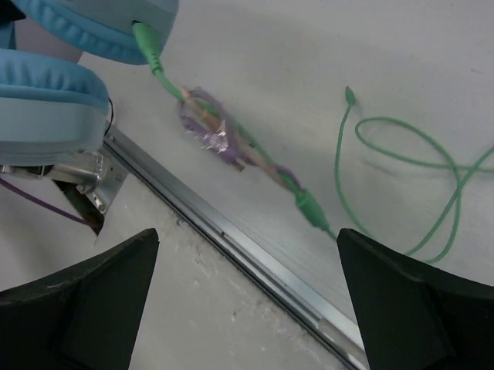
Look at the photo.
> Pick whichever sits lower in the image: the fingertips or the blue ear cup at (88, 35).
The fingertips.
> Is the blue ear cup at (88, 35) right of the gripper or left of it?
Left.
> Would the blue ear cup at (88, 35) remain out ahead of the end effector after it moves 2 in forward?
Yep.
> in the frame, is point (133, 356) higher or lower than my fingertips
Lower.
